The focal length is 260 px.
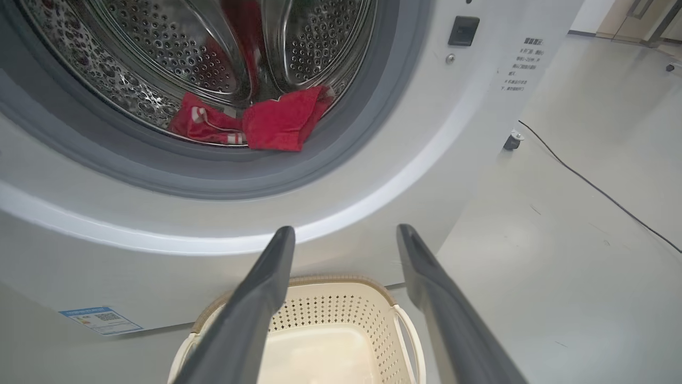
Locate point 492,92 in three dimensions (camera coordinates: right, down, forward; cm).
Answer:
(13.4, -10.0, 22.7)

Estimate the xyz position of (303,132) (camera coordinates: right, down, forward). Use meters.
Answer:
(-0.038, -0.071, 0.258)

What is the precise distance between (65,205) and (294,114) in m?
0.24

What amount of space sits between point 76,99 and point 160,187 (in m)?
0.10

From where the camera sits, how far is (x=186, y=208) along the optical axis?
27.7 centimetres

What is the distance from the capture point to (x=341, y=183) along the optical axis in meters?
0.30

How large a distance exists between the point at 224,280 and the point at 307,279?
11.6 centimetres

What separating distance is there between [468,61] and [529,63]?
0.05m

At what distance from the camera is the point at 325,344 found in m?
0.43

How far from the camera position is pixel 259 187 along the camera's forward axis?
285mm

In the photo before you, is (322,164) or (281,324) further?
(281,324)

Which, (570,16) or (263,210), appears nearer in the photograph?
(570,16)

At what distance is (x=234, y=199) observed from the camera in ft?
0.94

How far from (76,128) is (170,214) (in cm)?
10.9

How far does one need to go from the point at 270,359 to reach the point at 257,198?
0.28 meters

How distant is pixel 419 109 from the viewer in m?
0.24

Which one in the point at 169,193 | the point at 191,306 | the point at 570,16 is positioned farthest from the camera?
the point at 191,306

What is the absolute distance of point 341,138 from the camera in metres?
0.26

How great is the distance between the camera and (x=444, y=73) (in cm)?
22.1

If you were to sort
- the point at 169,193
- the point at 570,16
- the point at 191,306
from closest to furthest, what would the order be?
the point at 570,16 → the point at 169,193 → the point at 191,306

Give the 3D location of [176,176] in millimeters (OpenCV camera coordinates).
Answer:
(-164, -27, 253)

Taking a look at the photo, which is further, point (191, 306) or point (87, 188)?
point (191, 306)

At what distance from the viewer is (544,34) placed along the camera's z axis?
0.646 ft
